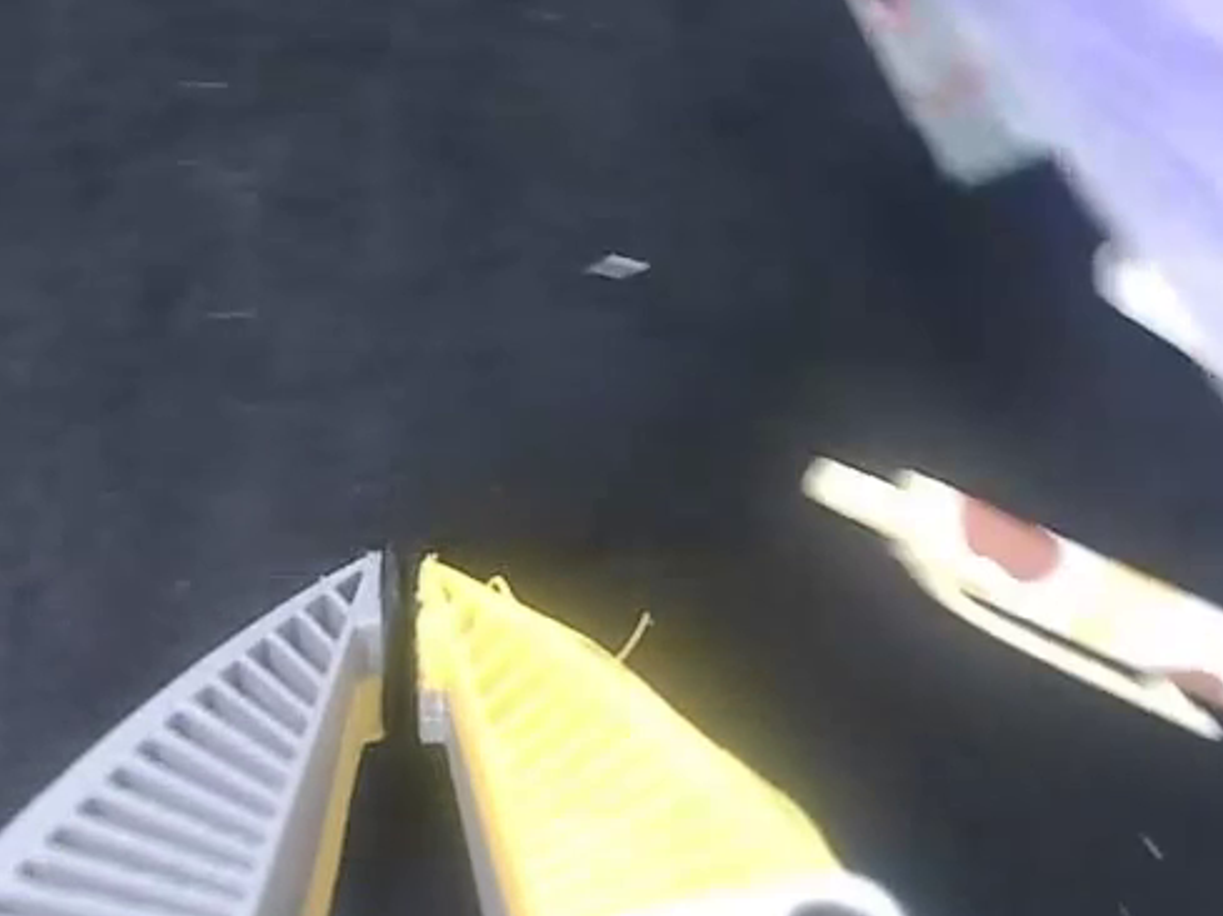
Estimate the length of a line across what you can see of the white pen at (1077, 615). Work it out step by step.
True size ≈ 1.6 cm
Edges: (1055, 666), (1104, 556)
Apparent size = √((1104 - 1055)² + (666 - 556)²) = 120 px
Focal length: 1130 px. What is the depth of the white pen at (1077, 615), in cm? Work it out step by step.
Depth = focal length × true size / apparent size = 1130 × 1.6 / 120 = 15.1 cm
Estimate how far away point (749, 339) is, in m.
0.149
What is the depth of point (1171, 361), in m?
0.152
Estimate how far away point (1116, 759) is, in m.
0.146
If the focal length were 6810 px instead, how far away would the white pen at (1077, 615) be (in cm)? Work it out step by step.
Depth = focal length × true size / apparent size = 6810 × 1.6 / 120 = 90.8 cm
